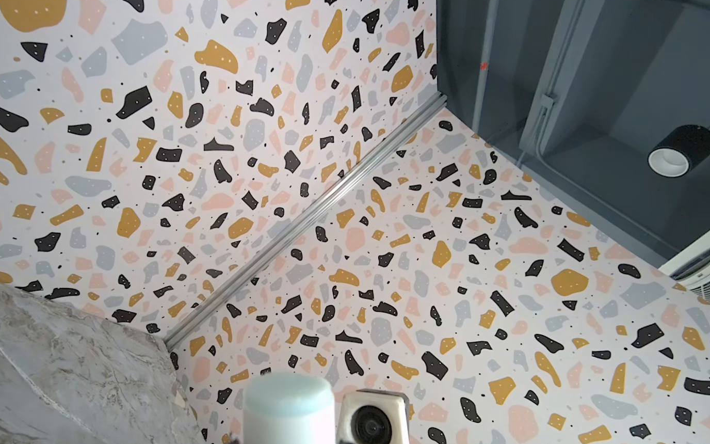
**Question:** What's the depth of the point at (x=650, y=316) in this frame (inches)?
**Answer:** 29.6 inches

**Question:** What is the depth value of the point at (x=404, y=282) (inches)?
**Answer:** 32.8 inches

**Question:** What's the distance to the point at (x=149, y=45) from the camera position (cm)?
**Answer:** 47.6 centimeters

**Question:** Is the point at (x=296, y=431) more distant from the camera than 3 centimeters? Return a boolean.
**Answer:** true

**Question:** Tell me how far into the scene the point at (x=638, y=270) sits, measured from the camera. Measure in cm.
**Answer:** 79.7 centimeters

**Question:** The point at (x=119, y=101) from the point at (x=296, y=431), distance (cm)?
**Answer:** 56.6 centimeters

